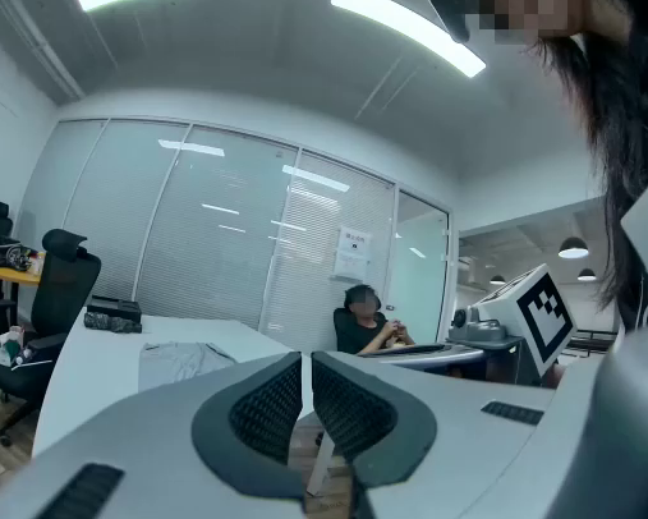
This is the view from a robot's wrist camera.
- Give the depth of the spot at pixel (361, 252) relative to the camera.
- around 1.78 metres
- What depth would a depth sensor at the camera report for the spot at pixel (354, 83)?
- around 1.97 metres
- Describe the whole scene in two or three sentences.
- A wide-angle view shows an office with white tables, a glass partition with blinds, and bright ceiling lights. A person in dark clothing sits behind the tables near a white cube with a black and white marker pattern, while another person with long dark hair is partly visible at the right edge. Two dark gripper fingers extend into the foreground, and a grey cloth lies on the table to the left.
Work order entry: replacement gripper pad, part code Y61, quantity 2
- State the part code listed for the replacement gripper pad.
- Y61
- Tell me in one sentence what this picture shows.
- A robot gripper's view of an office with white tables, a seated person, a folded grey cloth and a cube bearing a black and white marker.
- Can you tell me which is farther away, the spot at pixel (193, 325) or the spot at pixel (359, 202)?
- the spot at pixel (359, 202)
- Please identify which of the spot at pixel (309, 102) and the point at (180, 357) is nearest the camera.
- the point at (180, 357)
